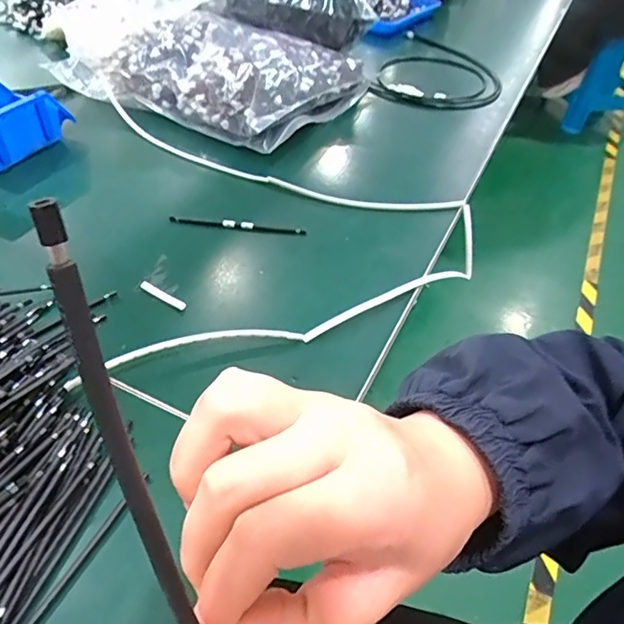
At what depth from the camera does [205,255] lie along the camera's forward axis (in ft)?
1.880

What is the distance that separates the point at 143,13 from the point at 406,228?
0.690 meters

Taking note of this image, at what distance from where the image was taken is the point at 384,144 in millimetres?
881

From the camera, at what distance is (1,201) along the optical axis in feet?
2.048

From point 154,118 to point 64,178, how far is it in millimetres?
170

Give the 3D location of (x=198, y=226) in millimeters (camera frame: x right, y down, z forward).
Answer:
(-132, -99, 606)

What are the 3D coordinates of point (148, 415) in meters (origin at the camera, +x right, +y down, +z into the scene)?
(-0.134, 0.085, 0.428)

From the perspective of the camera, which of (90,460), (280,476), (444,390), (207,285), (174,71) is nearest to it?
(280,476)

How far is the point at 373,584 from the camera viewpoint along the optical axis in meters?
0.170

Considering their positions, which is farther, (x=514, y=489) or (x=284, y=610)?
(x=514, y=489)

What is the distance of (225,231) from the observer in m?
0.603

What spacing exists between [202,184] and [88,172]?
16.7 cm

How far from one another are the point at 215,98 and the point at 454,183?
411mm

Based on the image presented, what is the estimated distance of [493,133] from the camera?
816mm

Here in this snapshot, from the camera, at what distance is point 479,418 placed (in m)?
0.234

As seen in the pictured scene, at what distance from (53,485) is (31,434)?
0.137ft

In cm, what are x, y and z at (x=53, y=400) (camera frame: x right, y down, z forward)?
(-19.8, 6.8, 39.9)

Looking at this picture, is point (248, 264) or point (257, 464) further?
point (248, 264)

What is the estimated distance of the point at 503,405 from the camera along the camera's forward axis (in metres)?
0.244

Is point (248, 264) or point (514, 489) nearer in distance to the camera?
point (514, 489)

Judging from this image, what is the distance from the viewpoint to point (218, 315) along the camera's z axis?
515 mm

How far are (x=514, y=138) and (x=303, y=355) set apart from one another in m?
2.142

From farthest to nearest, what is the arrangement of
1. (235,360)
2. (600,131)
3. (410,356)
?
(600,131)
(410,356)
(235,360)
